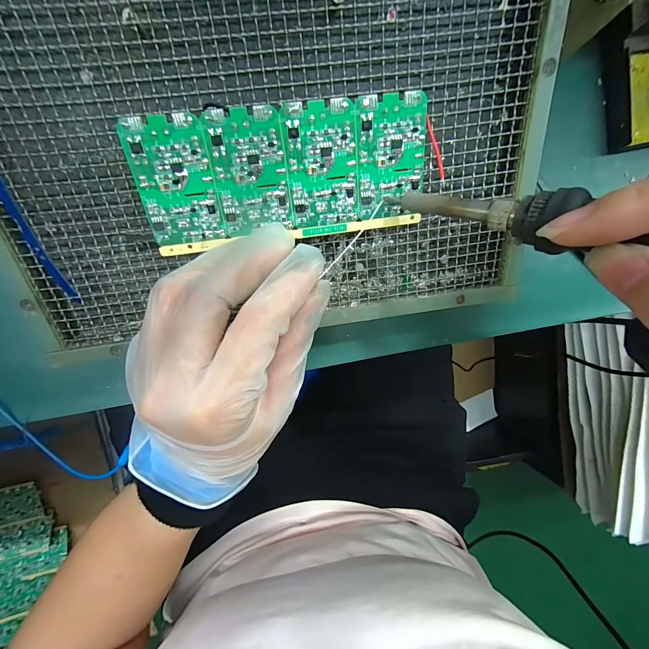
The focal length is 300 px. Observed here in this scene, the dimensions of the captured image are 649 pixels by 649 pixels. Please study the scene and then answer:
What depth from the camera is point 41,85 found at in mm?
134

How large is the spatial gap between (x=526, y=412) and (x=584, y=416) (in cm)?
22.0

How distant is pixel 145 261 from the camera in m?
0.17

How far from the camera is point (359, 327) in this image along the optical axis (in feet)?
0.75

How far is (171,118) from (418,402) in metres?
0.40

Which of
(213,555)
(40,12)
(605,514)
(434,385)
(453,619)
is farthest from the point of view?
(605,514)

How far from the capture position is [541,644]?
0.16 meters

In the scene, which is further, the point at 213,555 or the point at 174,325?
the point at 213,555

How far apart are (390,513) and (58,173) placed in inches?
13.99

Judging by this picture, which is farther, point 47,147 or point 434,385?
point 434,385

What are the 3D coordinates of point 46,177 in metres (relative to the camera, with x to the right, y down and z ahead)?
(-0.136, -0.072, 0.149)

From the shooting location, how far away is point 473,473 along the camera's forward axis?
3.235 ft

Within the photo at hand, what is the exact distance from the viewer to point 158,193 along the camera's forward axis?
0.14m

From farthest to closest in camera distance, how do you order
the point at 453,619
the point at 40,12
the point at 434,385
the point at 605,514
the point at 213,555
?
1. the point at 605,514
2. the point at 434,385
3. the point at 213,555
4. the point at 453,619
5. the point at 40,12

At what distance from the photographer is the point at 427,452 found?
1.317 feet

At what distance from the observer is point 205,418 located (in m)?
0.12

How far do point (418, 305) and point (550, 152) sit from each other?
170 millimetres

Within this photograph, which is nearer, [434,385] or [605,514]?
[434,385]

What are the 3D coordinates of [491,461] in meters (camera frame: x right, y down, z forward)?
(0.527, 0.432, 0.961)

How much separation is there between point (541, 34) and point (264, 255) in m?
0.17

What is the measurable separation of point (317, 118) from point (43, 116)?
125 mm

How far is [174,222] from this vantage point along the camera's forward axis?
0.490ft

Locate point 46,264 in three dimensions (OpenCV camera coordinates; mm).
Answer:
(-146, -31, 160)
